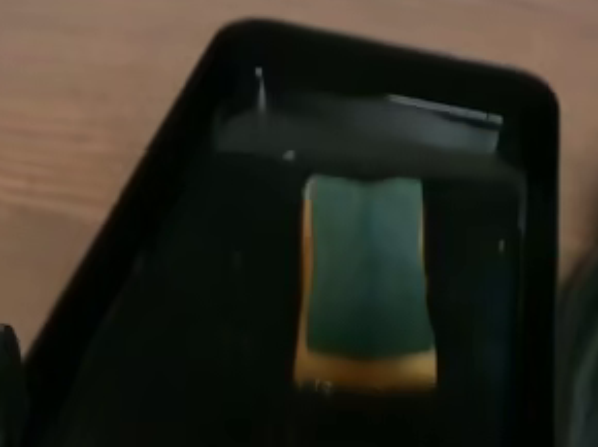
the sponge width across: 4.9 cm
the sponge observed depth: 27.5 cm
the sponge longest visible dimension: 8.9 cm
